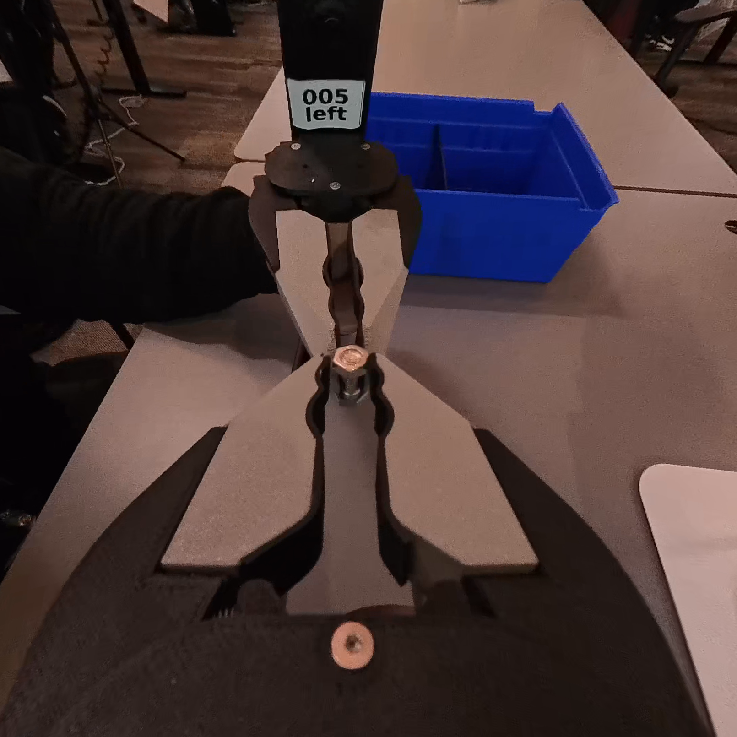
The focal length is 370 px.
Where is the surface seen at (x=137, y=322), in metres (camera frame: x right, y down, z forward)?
(-0.236, -0.045, 0.367)

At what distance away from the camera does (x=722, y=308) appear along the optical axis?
1.402 feet

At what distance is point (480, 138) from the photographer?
49.4cm

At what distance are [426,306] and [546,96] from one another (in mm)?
634

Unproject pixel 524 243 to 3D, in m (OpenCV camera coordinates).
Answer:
(0.153, -0.123, 0.386)

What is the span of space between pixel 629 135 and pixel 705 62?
403.9 cm

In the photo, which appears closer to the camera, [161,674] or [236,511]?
[161,674]

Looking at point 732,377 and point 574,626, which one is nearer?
point 574,626

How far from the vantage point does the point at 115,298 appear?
1.127 ft

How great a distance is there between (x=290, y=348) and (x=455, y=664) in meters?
0.33

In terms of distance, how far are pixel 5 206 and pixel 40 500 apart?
278 millimetres

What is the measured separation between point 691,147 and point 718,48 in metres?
4.02

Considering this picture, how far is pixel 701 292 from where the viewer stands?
44.1cm

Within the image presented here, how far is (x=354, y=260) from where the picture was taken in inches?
7.25

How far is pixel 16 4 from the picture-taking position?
133.2 centimetres

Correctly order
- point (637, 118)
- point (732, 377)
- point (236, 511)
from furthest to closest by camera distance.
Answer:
point (637, 118)
point (732, 377)
point (236, 511)

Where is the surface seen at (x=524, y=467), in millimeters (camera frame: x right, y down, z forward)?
(35, 23, 84)

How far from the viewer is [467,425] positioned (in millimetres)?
97

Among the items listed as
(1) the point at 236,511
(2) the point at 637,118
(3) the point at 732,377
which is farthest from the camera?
(2) the point at 637,118

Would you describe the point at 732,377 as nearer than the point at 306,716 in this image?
No

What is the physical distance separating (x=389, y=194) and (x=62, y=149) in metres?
2.44

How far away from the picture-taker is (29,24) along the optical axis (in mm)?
1393

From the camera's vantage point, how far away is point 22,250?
1.025 ft
